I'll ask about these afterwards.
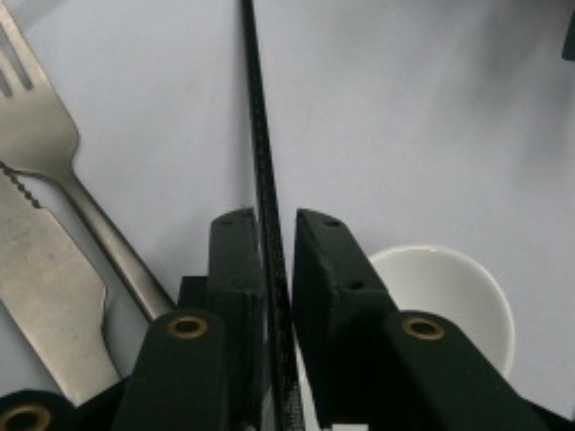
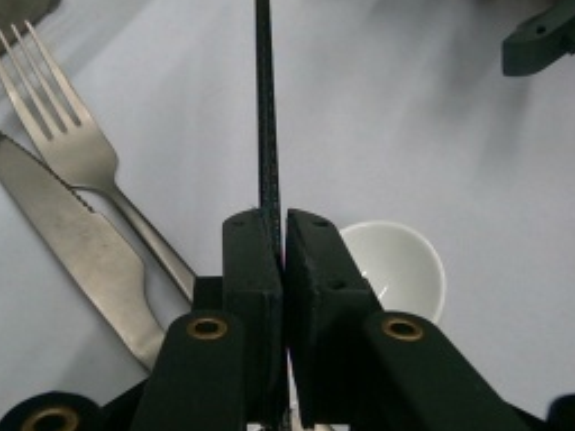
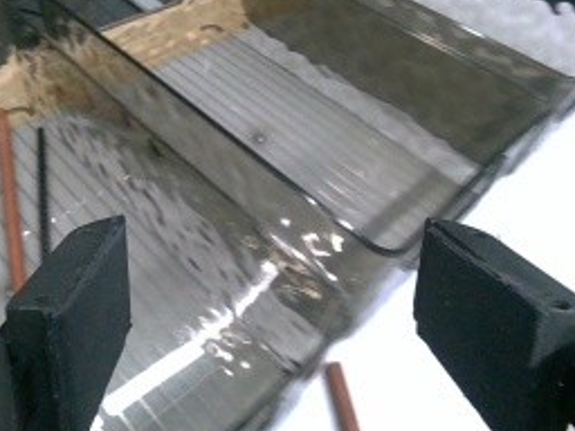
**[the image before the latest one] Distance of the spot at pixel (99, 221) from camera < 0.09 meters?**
no

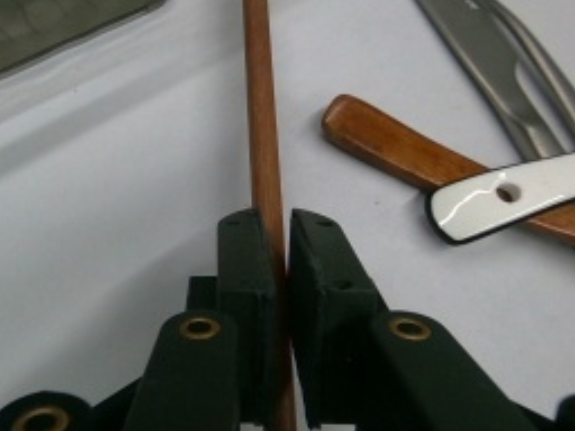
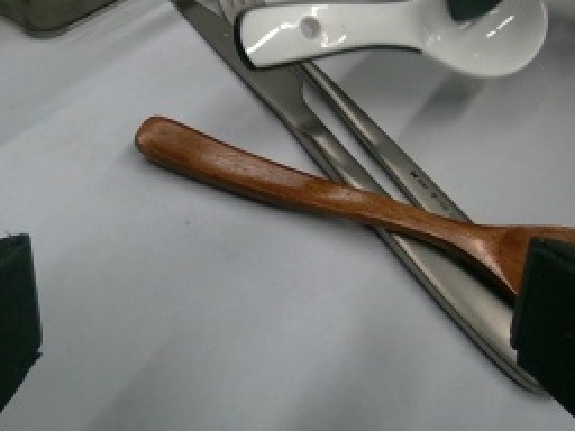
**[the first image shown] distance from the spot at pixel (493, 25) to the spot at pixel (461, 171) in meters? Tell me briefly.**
About 0.084 meters, straight-line.

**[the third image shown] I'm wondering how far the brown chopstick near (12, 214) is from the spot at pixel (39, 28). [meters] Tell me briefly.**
Just about 0.102 meters.

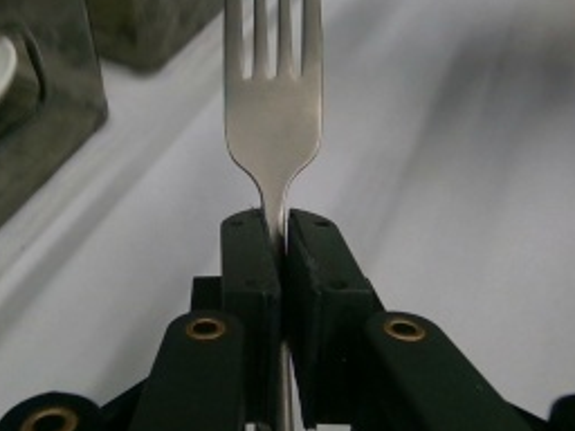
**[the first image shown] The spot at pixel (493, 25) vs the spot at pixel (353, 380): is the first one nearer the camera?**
no

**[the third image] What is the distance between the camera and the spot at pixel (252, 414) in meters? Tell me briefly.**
Roughly 0.211 meters from the viewpoint.

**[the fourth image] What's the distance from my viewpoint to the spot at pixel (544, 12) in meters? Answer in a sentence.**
It's 0.208 meters away.

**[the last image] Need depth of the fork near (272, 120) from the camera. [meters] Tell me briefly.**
Roughly 0.110 meters.

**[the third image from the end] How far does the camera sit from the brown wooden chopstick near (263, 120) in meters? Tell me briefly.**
0.122 meters or so.

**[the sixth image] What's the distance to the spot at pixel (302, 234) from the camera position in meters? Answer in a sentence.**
I'd say 0.096 meters.

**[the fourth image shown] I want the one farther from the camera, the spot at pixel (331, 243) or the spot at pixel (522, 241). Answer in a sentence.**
The spot at pixel (522, 241) is further.

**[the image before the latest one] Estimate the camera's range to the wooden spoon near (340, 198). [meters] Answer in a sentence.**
That's 0.158 meters.

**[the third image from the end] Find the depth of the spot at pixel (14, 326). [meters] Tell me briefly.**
Around 0.109 meters.

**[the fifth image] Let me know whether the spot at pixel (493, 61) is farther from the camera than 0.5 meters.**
no

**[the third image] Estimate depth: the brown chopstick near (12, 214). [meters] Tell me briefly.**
Roughly 0.247 meters from the viewpoint.

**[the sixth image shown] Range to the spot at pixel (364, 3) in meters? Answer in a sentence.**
I'd say 0.283 meters.

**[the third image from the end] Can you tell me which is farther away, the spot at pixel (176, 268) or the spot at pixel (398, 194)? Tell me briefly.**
Looks like the spot at pixel (398, 194).

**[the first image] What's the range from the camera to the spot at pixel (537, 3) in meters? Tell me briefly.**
Estimated at 0.231 meters.

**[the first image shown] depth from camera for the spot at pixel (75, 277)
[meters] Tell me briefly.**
Estimated at 0.108 meters.

